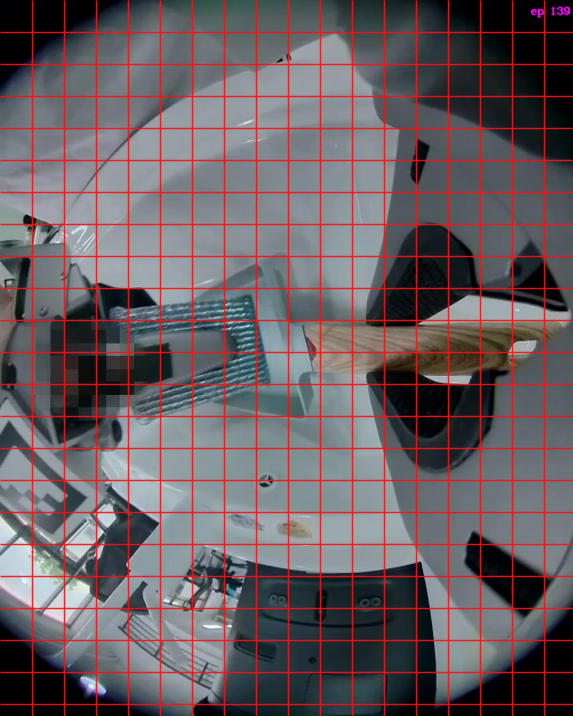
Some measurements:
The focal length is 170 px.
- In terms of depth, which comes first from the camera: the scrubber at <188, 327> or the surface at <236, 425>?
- the scrubber at <188, 327>
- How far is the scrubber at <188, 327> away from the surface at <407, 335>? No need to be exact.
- 15cm
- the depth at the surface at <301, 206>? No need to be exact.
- 15cm
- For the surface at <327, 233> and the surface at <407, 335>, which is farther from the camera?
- the surface at <327, 233>
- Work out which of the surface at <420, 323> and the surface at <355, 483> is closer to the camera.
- the surface at <420, 323>
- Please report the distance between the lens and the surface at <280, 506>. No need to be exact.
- 13cm
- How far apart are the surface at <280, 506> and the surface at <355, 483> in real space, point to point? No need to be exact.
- 8cm
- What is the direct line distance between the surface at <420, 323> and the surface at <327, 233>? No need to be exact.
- 13cm
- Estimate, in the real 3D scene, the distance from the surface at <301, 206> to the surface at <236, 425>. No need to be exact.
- 31cm
